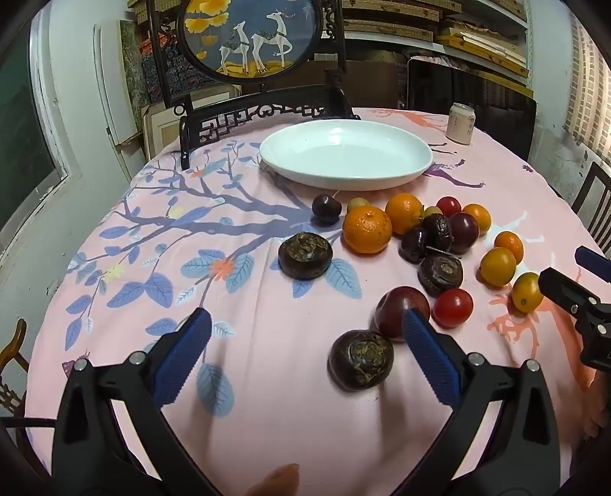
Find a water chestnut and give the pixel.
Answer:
(361, 359)

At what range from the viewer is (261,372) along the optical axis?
0.138m

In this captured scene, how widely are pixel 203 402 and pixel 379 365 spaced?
0.117 m

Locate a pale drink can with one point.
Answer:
(462, 123)

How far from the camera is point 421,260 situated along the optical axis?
190 millimetres

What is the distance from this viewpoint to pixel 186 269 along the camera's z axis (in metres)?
0.206

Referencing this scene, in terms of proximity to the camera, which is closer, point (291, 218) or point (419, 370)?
point (419, 370)

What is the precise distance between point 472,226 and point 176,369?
24.5 cm

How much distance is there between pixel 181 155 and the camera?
0.374 metres

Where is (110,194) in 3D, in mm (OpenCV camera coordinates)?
(-1073, -261, 948)

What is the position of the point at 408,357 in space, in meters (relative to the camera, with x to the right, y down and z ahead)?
(0.071, 0.080, 0.137)

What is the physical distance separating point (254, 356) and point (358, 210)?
0.145 m

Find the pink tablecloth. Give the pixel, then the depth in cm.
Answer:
(267, 381), 13.3 cm

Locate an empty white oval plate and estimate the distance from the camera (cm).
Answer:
(345, 152), 35.5 cm

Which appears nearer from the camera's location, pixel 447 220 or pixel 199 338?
pixel 199 338

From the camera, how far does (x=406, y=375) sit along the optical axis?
0.418 ft

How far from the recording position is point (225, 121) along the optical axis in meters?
0.427

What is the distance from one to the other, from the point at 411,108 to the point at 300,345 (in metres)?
1.255

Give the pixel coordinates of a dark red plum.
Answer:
(398,313)

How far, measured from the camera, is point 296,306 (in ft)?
0.571

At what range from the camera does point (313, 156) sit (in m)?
0.349

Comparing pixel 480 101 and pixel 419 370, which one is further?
pixel 480 101
